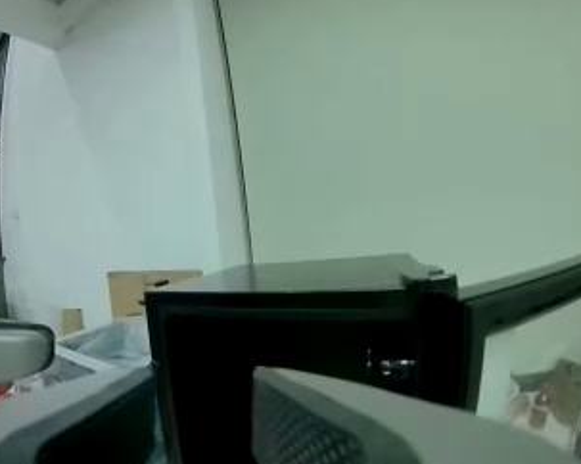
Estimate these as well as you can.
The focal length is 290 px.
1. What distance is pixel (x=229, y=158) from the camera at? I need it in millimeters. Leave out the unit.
1120
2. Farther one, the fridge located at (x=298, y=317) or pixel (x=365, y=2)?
pixel (x=365, y=2)
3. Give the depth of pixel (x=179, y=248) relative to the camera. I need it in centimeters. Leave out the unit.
108.4
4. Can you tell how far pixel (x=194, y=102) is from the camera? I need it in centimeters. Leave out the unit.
102.5
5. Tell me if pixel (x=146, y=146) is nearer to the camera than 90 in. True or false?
true
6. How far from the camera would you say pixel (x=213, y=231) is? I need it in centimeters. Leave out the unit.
101.9
